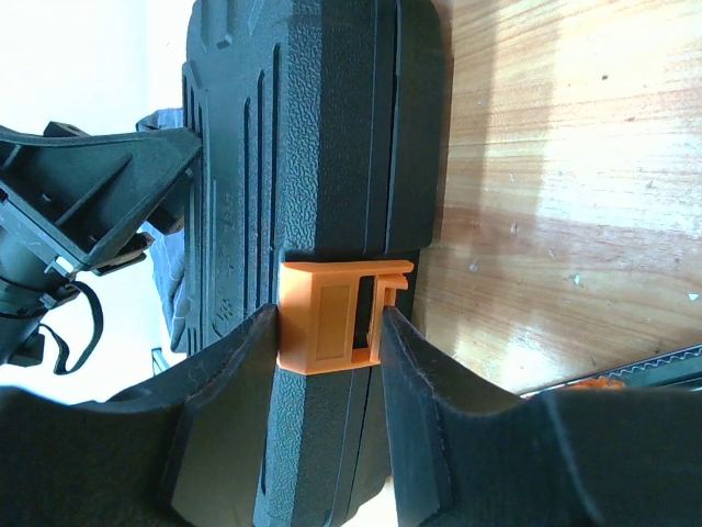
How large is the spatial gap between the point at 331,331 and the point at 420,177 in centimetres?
6.5

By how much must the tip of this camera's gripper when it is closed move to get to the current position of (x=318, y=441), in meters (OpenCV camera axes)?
(-0.005, 0.051, 0.017)

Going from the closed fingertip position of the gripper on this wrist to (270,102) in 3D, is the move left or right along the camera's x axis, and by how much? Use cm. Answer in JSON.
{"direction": "left", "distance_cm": 1.9}

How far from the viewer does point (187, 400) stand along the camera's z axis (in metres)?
0.07

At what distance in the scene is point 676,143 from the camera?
0.355ft

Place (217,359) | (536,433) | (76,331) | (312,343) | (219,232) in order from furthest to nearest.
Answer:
(76,331) → (219,232) → (312,343) → (217,359) → (536,433)

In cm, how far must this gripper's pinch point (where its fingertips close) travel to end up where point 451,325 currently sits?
5.6

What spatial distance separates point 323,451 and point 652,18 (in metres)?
0.18

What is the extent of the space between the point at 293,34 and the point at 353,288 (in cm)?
8.2

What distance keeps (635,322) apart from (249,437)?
0.358 ft

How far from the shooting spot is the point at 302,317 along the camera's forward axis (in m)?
0.14

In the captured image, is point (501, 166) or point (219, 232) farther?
point (219, 232)

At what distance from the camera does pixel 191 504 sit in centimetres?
6.9

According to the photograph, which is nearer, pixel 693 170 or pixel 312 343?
pixel 693 170

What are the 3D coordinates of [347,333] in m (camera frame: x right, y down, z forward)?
(0.000, 0.025, 0.146)

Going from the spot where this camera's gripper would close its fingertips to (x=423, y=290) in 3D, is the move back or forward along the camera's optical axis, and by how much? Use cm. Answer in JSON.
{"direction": "forward", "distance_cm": 3.8}

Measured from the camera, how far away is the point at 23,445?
36 millimetres

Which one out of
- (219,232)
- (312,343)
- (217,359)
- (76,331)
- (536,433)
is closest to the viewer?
(536,433)

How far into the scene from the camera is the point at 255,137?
6.17 inches

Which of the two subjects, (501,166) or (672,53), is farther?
(501,166)

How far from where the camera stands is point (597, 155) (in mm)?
124

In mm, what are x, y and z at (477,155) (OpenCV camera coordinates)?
(48, -39, 158)

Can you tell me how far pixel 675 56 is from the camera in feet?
0.35

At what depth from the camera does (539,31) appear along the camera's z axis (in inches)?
5.32

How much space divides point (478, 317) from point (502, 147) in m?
0.06

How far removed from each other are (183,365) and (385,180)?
9.1 cm

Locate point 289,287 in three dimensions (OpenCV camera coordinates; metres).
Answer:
(-0.019, 0.009, 0.139)
